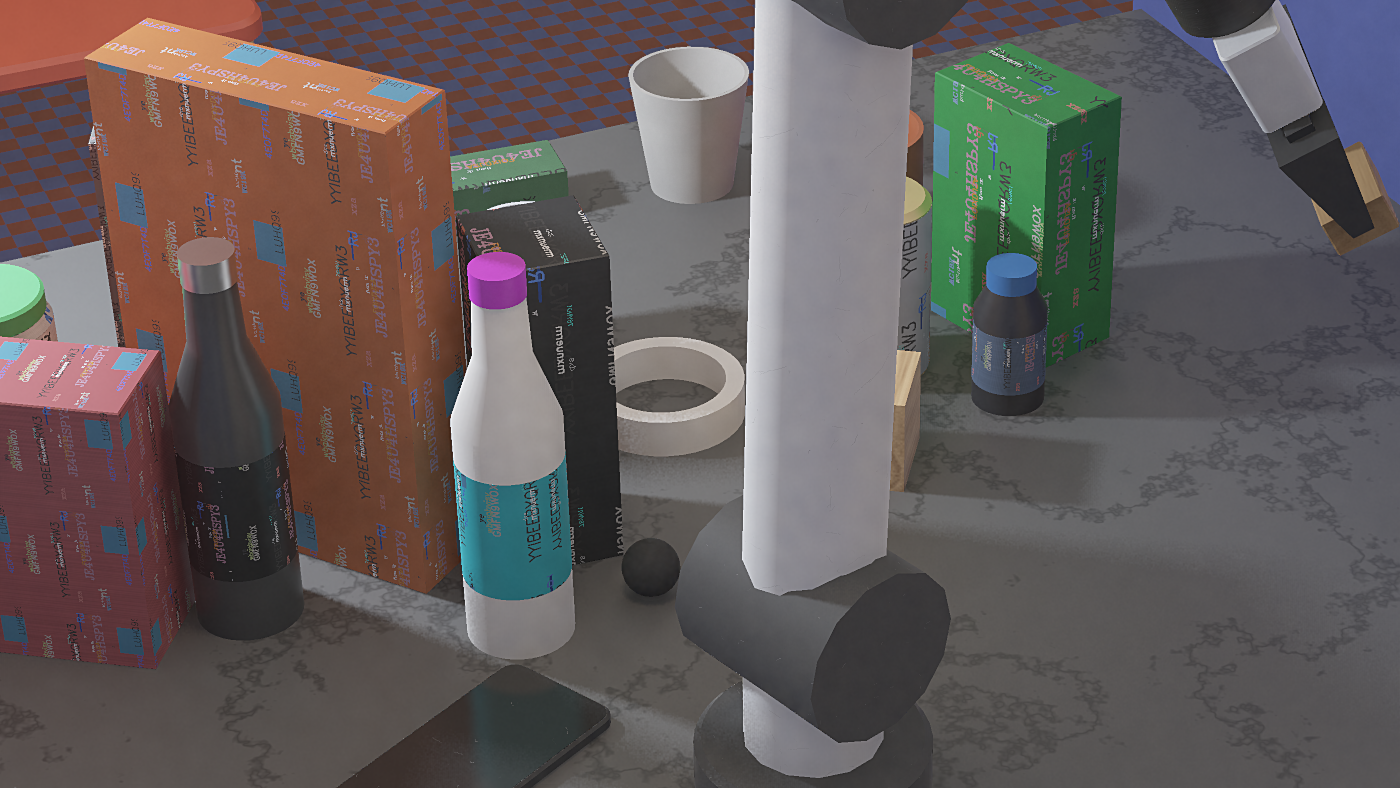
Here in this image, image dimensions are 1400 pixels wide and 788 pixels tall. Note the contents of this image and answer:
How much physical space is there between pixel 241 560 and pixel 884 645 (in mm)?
387

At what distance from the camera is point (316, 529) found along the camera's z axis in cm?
178.2

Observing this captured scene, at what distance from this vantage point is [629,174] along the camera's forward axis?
2176 millimetres

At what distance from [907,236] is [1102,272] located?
14.6 cm

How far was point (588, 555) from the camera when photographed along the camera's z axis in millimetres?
1781

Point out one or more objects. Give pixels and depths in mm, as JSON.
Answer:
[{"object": "box", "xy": [1026, 189], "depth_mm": 1889}]

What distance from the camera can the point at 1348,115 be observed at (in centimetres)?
214.5

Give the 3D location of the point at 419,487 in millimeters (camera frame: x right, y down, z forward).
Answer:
(-155, 52, 1725)

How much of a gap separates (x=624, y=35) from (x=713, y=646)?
282.1 cm

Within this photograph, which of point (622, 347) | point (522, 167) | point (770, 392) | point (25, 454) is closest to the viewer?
point (770, 392)

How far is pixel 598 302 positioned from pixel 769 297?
0.276m

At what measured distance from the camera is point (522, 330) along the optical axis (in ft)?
5.317

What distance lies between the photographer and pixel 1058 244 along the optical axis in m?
1.905

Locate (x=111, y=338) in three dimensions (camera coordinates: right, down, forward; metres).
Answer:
(-0.378, -0.036, 2.007)

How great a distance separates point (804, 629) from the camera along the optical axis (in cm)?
149.5

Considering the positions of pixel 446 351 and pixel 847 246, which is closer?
pixel 847 246

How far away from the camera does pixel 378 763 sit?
1.623 m

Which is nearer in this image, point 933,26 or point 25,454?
point 933,26
